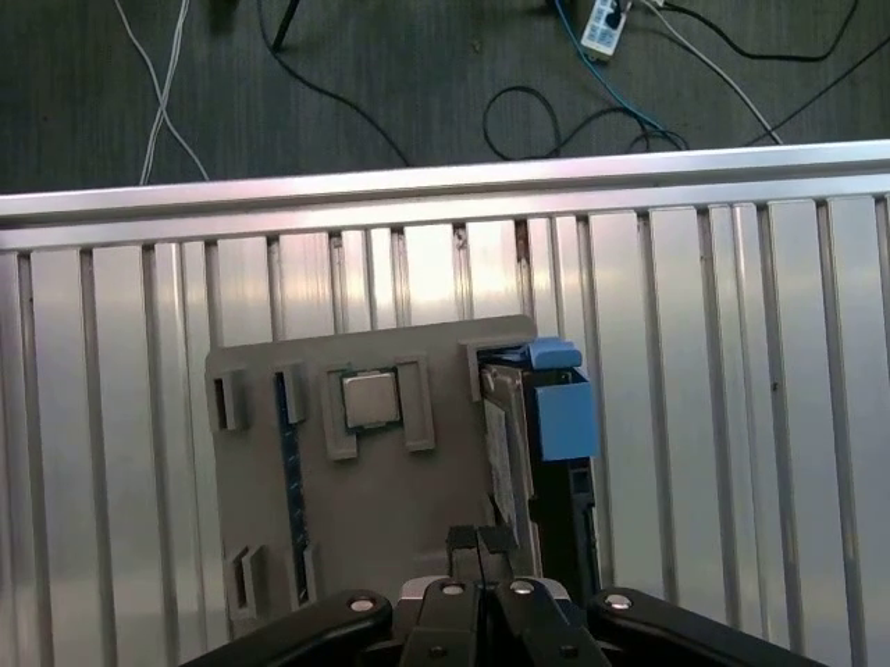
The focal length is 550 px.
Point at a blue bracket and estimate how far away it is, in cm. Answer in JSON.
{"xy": [563, 417], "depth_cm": 19.5}
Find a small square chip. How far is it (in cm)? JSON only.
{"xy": [370, 399], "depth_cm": 33.4}
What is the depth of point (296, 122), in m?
1.202
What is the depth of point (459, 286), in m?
0.359
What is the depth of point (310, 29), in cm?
120.5
